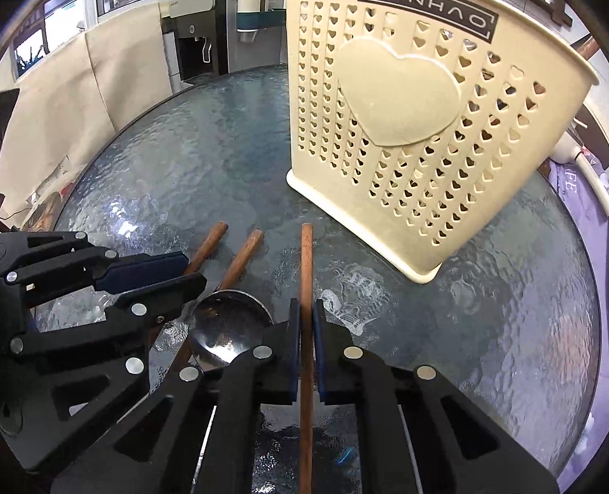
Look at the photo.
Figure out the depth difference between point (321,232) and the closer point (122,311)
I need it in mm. 85 mm
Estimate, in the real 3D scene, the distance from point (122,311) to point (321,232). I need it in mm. 129 mm
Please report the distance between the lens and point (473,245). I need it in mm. 166 mm
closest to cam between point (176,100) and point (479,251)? point (479,251)
